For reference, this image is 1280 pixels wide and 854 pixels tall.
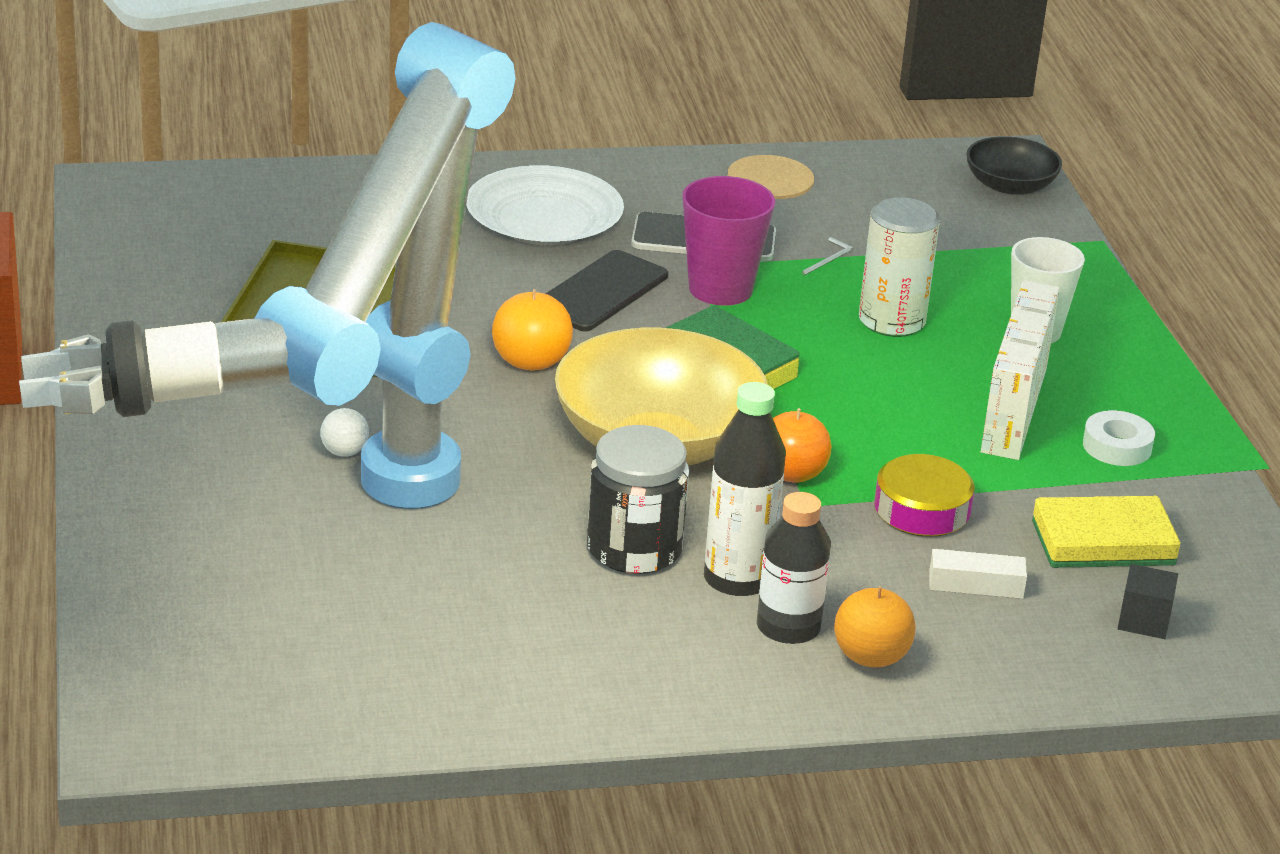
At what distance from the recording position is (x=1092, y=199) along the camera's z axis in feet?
14.72

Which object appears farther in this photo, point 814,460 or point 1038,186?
point 1038,186

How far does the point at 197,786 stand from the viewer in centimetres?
207.1

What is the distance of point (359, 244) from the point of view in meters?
2.08

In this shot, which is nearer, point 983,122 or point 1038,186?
point 1038,186

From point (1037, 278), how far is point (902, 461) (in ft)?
1.00

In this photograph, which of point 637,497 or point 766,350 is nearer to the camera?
point 637,497

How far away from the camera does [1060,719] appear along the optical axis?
220.0 centimetres

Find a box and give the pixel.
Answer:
[1020, 370]

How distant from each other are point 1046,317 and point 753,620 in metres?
0.46

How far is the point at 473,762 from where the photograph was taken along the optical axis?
211.3cm

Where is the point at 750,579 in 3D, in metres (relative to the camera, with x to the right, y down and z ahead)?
(0.092, 0.127, 2.304)

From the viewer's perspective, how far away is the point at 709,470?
2.47 metres

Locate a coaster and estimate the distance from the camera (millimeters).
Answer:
(775, 174), 2939 millimeters

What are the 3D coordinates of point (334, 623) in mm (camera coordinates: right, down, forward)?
(-248, 160, 2247)

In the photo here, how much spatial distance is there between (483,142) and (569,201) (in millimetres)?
1691

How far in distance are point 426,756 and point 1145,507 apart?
69.9 centimetres

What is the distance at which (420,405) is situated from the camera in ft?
7.71

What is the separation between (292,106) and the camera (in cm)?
444.6
